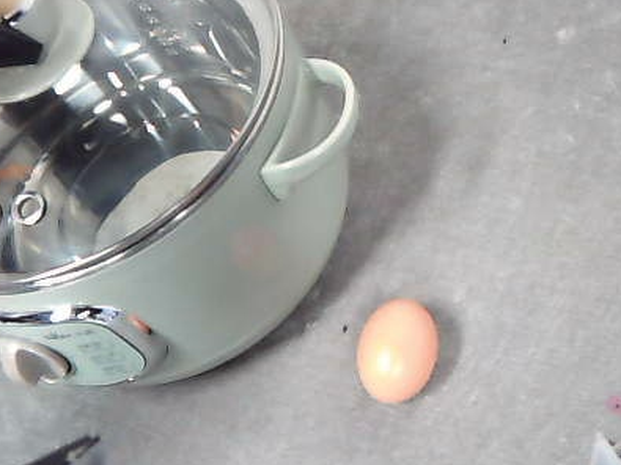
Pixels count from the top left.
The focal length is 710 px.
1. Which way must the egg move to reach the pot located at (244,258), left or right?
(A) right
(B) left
(B)
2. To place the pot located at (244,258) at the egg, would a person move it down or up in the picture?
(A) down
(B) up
(A)
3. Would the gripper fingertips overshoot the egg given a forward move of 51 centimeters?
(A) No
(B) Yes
(B)
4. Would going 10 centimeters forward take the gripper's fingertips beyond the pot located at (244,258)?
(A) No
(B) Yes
(A)
